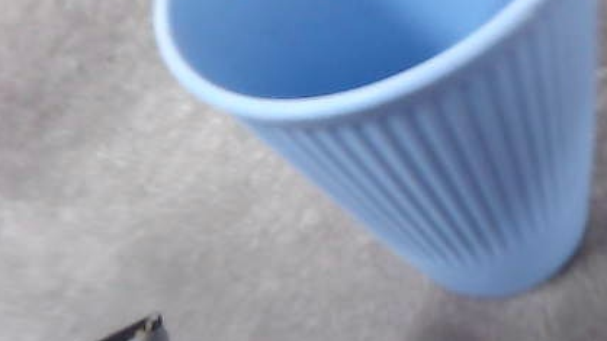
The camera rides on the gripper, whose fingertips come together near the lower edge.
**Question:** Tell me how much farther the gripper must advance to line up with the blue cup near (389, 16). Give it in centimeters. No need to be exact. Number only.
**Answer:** 6

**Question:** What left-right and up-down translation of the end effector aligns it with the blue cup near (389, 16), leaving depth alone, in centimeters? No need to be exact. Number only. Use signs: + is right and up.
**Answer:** [+0, +6]

